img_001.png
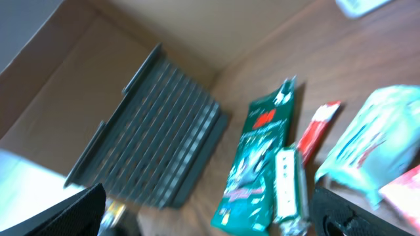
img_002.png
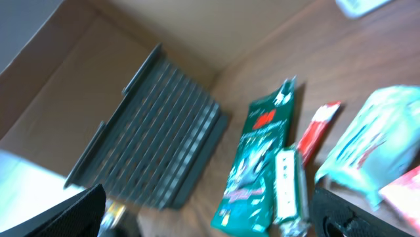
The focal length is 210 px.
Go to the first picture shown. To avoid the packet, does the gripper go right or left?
Left
